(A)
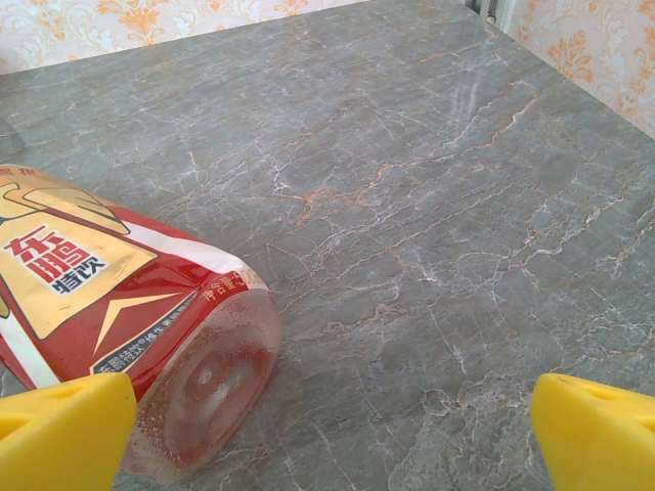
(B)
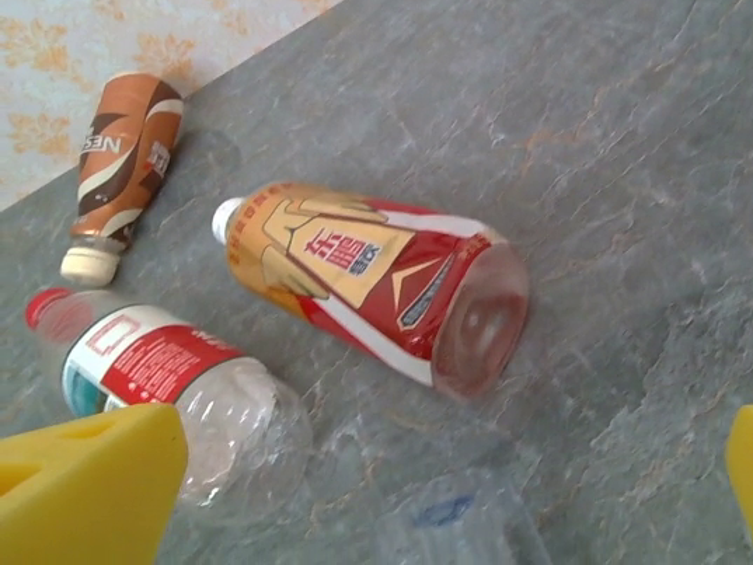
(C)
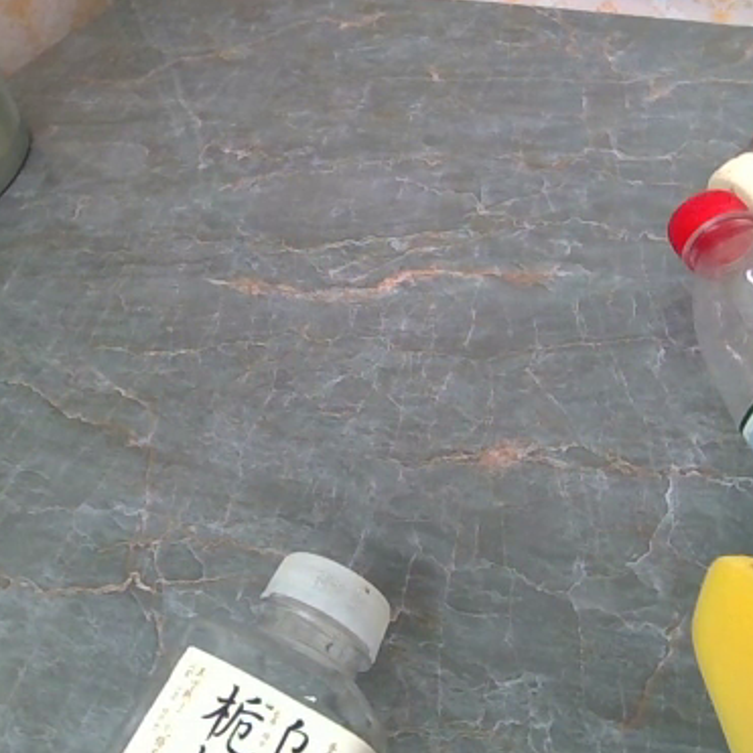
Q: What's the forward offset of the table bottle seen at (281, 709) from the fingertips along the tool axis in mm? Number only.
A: 76
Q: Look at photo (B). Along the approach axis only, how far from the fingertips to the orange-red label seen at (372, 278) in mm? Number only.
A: 120
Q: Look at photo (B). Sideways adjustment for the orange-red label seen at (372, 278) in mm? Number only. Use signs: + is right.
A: -33
